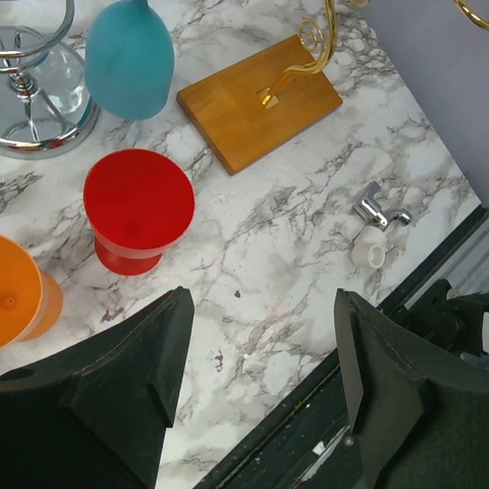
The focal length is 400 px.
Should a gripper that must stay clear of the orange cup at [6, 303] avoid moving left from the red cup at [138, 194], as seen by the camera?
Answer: yes
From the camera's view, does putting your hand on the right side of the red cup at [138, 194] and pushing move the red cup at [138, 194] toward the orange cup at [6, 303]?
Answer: yes
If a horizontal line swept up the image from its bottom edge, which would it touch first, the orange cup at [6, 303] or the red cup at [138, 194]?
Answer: the orange cup
